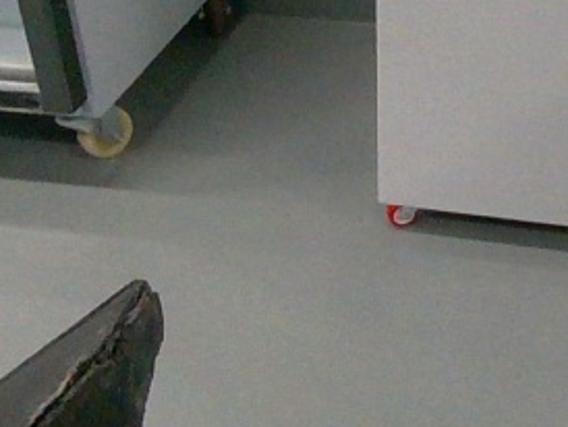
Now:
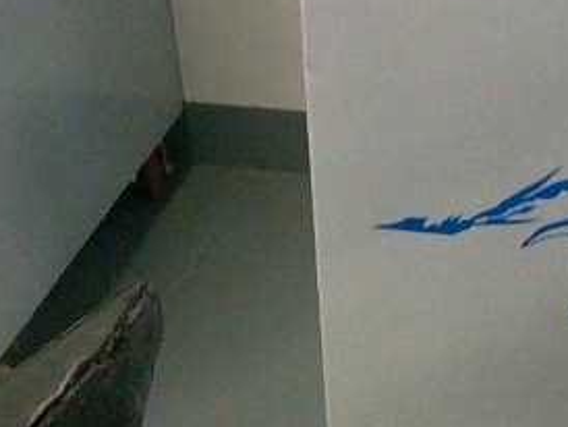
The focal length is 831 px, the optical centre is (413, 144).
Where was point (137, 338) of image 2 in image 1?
on the gripper
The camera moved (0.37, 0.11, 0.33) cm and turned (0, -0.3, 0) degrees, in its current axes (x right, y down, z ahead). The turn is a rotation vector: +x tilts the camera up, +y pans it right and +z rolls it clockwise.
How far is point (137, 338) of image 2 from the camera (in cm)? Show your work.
Same point in image 1: it moves with the camera, so can't triangulate
Depth by eye ~ 9.3 cm
